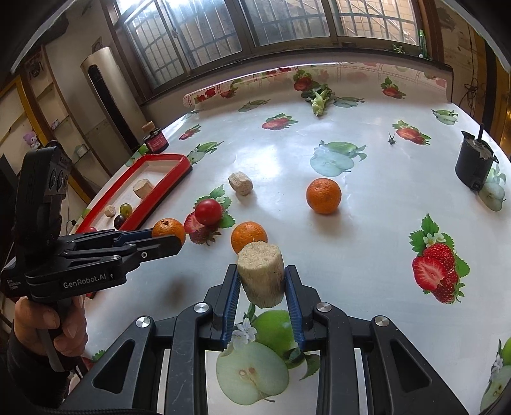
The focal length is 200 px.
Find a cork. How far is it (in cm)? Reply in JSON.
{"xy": [261, 274], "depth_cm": 10.4}
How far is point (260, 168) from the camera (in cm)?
27.6
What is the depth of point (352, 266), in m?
0.154
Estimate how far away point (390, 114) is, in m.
0.303
